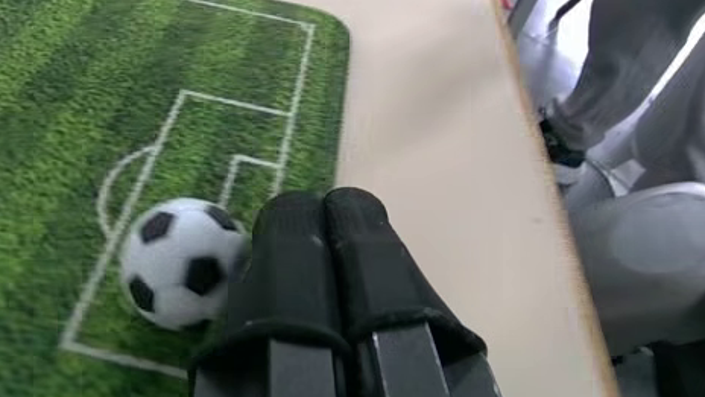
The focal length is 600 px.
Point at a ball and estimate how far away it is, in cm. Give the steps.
Position in the image: (183, 260)
Endpoints: (153, 323), (202, 200)
Apparent size = √((202 - 153)² + (323 - 200)²) = 132 px
Real size ≈ 2.3 cm
Depth = focal length × real size / apparent size = 600 × 2.3 / 132 = 10.5 cm
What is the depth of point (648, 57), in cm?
95.3
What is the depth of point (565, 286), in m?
0.13
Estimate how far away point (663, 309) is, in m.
0.33
